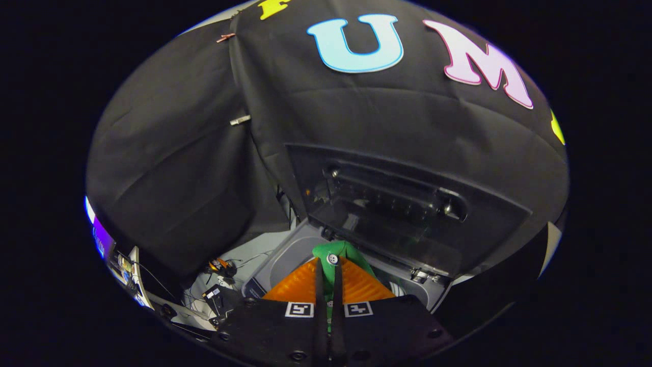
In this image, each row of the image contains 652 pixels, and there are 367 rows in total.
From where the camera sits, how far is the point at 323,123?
0.586 meters

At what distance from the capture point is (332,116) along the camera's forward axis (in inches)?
21.51

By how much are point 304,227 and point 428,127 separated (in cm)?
46.6

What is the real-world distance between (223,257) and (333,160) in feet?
3.894

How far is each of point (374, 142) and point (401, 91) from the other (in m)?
0.226

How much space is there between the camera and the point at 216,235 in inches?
32.26

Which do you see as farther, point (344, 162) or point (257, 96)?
point (257, 96)

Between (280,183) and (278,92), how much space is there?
0.557 m

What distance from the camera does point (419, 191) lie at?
5.75 inches

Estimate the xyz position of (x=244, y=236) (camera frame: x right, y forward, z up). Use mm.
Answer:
(-582, 988, -360)

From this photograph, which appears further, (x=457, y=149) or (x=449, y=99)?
(x=457, y=149)

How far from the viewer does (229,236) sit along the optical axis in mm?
903

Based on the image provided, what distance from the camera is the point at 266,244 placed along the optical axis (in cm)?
93.9

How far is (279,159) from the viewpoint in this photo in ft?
2.730

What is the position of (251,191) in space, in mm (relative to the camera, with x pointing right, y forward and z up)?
(-478, 931, -10)

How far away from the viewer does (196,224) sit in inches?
27.19

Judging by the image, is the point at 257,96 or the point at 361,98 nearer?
the point at 361,98

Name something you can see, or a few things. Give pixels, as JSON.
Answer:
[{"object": "green buttoned fabric garment", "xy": [340, 253]}]
